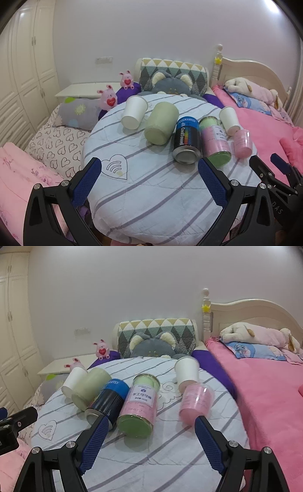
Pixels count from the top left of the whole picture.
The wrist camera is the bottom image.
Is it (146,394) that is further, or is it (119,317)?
(119,317)

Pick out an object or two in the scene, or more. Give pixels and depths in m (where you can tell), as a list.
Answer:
- pink cup [195,404]: 0.217 m
- pink bed [284,399]

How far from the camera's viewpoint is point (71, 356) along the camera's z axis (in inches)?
59.02

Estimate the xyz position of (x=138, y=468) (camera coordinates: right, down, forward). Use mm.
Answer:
(-20, 152, 165)

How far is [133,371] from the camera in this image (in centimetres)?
45.5

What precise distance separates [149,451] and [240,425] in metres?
0.193

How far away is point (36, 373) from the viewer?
4.707ft

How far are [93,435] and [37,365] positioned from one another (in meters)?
2.156

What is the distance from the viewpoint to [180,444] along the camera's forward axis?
0.650 ft

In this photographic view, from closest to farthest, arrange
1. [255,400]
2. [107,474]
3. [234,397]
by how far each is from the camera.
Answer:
[107,474], [255,400], [234,397]

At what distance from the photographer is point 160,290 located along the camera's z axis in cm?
106.7

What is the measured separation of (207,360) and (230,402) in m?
0.582

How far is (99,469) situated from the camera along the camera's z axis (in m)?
0.160

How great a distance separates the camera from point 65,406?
0.307m

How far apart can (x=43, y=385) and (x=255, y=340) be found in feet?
6.588

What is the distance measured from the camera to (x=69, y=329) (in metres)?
1.330

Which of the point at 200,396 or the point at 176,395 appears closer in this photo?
the point at 200,396

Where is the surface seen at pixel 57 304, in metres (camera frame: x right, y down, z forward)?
(-1.101, -0.808, 1.170)
